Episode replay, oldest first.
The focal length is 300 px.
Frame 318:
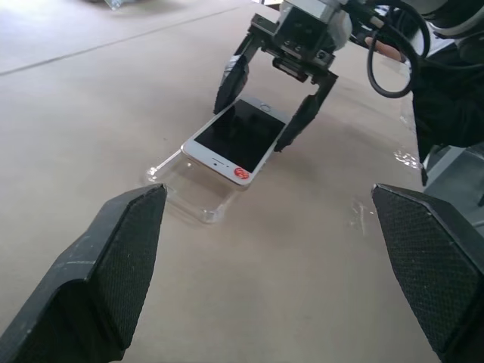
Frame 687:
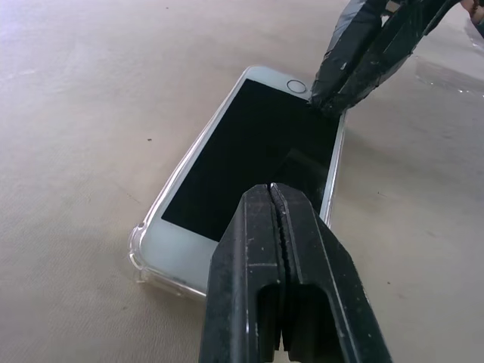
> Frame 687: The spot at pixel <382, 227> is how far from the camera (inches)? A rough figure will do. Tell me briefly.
Estimated at 5 inches.
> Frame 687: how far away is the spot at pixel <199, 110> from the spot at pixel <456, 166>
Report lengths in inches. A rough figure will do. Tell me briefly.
Estimated: 5 inches.
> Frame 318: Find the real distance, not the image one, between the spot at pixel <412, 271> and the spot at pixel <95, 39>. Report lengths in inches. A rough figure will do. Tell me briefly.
About 15 inches.
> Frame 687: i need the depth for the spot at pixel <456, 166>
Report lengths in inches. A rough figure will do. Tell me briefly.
Maybe 6 inches.
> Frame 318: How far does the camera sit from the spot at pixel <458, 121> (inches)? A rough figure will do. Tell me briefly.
The spot at pixel <458, 121> sits about 35 inches away.
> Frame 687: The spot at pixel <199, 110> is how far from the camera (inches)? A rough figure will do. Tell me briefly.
Estimated at 6 inches.
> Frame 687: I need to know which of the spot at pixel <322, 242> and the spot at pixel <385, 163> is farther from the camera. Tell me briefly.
Farther: the spot at pixel <385, 163>
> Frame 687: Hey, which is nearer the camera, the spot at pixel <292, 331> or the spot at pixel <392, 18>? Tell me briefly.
The spot at pixel <292, 331> is closer.
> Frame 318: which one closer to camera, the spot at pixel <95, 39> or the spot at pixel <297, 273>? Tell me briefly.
The closer one is the spot at pixel <297, 273>.
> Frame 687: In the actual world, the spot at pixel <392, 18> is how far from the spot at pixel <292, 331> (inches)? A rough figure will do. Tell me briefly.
My estimate is 5 inches.
